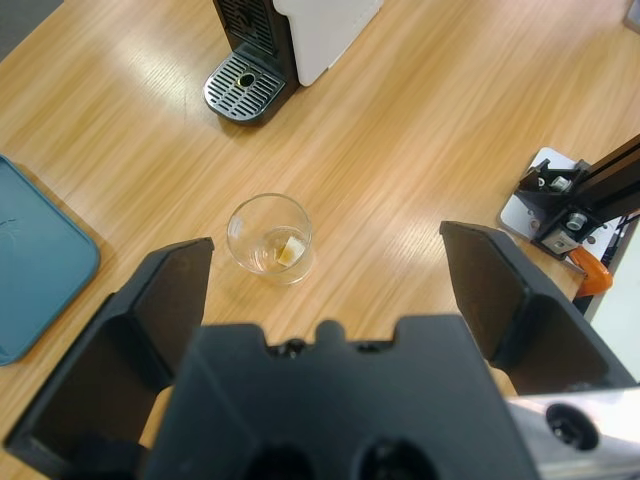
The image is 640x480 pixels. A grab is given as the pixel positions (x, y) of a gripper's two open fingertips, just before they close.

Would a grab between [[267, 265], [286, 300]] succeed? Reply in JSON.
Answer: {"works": false, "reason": "blocked"}

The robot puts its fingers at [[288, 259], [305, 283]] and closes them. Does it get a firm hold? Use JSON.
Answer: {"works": true}

